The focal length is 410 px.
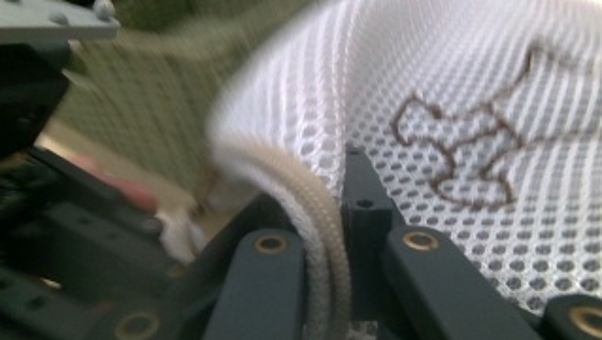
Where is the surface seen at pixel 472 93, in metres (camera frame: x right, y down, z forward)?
(0.085, -0.038, 0.205)

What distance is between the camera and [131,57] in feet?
0.787

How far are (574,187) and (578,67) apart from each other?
0.076m

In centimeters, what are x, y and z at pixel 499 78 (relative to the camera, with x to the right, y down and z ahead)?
(10.0, -4.7, 20.9)

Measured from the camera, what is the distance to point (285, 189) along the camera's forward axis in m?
0.083

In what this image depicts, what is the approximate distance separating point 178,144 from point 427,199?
168 mm

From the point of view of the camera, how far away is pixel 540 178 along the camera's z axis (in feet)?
0.586

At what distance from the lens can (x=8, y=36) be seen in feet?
0.308

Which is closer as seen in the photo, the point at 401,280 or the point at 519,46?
the point at 401,280

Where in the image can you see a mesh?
(436, 65)

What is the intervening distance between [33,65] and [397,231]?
4.09 inches

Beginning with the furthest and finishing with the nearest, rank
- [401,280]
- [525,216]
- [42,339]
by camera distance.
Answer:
1. [525,216]
2. [42,339]
3. [401,280]

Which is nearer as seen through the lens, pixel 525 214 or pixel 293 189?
pixel 293 189

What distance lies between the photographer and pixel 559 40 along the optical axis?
219 millimetres

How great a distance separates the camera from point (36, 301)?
106 mm

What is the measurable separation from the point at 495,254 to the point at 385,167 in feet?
0.181

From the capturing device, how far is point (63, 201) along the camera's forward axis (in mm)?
136

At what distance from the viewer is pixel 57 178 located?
13.5 cm
